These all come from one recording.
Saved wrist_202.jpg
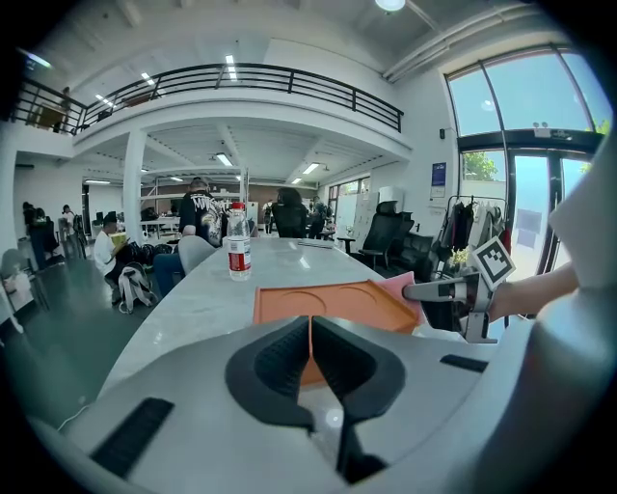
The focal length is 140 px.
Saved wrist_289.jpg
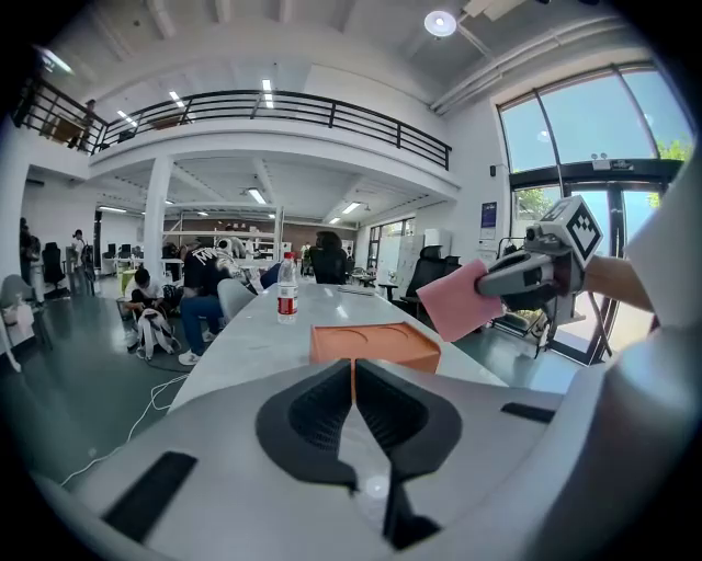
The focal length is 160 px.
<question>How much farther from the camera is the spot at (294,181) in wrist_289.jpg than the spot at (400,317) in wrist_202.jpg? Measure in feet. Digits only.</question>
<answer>10.3</answer>
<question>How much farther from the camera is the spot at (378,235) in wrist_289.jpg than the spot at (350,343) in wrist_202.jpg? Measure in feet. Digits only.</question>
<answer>17.2</answer>
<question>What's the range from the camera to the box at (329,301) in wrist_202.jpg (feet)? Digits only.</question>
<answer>0.8</answer>
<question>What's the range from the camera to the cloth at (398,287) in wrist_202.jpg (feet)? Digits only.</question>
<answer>0.8</answer>
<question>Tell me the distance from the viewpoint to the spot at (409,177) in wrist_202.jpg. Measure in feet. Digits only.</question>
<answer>8.6</answer>
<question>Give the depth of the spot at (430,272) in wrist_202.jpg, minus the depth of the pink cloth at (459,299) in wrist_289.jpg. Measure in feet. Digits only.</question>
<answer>6.0</answer>
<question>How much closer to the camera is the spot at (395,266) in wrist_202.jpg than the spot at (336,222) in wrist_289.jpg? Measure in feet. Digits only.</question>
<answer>8.6</answer>
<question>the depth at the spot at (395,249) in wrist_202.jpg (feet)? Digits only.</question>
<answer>8.7</answer>
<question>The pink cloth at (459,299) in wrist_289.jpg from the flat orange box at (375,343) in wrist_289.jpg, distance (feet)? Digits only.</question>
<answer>0.6</answer>
